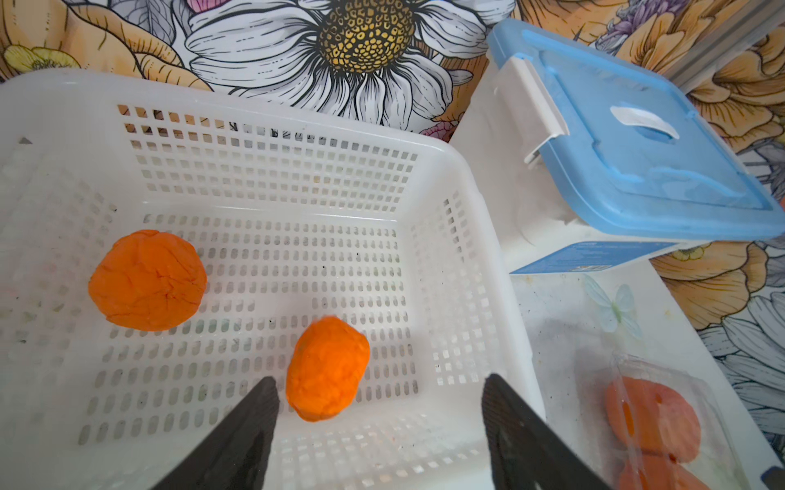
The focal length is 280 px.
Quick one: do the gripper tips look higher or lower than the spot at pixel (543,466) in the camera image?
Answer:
higher
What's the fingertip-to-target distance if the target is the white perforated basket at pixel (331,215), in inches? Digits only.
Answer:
9.8
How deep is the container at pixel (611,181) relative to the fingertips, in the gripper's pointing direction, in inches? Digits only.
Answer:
5.9
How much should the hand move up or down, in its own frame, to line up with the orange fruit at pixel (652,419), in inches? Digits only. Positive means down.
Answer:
7.8
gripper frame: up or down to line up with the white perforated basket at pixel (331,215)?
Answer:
down
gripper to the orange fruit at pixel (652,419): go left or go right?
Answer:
right
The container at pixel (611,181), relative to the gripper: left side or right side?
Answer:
right
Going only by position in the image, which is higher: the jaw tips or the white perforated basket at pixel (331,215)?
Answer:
the white perforated basket at pixel (331,215)
